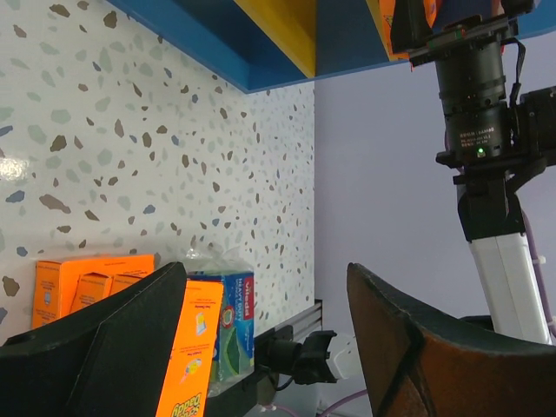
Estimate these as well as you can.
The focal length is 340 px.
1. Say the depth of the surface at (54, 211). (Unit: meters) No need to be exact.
0.33
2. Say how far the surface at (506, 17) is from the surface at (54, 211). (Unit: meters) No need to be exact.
0.45
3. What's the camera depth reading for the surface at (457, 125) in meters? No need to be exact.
0.33
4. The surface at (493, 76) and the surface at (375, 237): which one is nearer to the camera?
surface at (493, 76)
